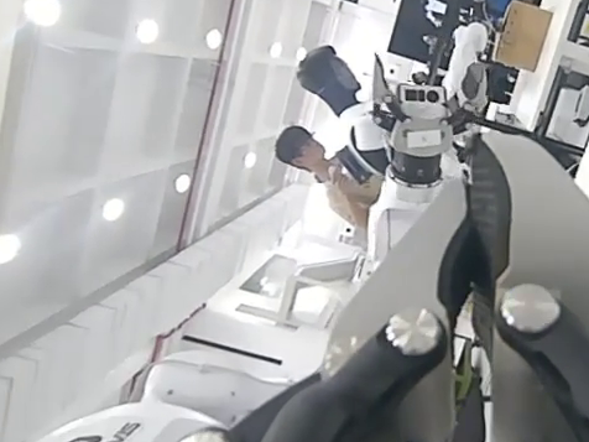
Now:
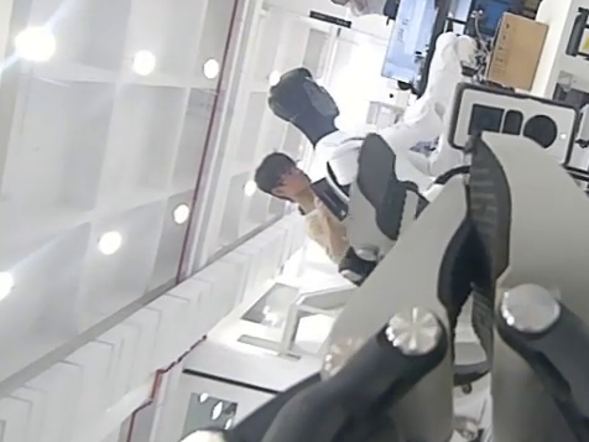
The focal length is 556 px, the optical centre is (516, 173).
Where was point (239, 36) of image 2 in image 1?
[241, 7]
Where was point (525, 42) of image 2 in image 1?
[530, 28]
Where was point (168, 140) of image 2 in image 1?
[182, 109]
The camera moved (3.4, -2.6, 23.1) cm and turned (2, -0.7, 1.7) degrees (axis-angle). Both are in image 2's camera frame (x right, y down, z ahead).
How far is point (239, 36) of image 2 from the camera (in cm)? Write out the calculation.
In image 1: (241, 7)
Lens distortion: small
Without the rotation = (241, 7) rotated by (-2, 0.7, -1.7) degrees = (248, 37)
Shift in x = 248 - 239 = 9 px, too small to triangulate
Depth ~ 447.3 cm
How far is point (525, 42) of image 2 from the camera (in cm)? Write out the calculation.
In image 1: (530, 28)
Lens distortion: small
Without the rotation = (530, 28) rotated by (-2, 0.7, -1.7) degrees = (533, 48)
Shift in x = 533 - 525 = 8 px, too small to triangulate
Depth ~ 188.7 cm
